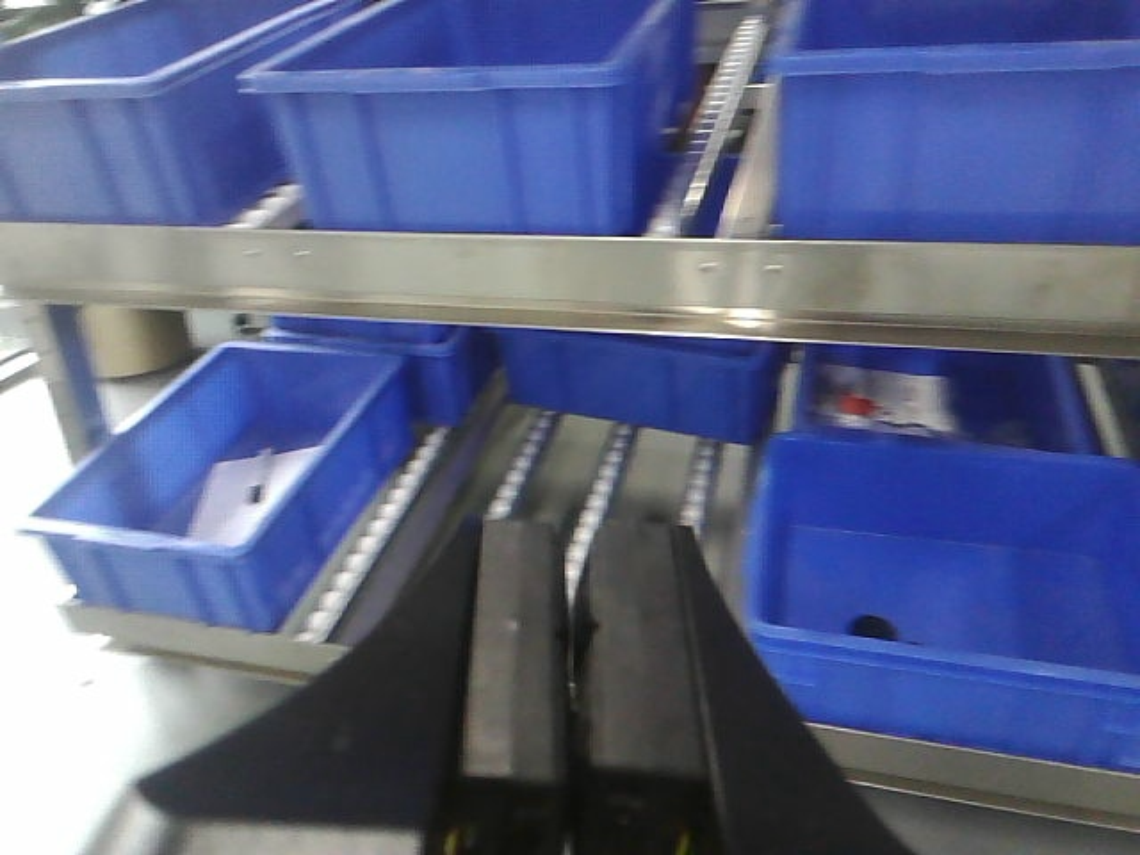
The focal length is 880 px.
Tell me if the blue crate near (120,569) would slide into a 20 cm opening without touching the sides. no
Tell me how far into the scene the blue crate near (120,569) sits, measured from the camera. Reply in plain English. Measured from the camera, the blue crate near (120,569) is 1.065 m away.
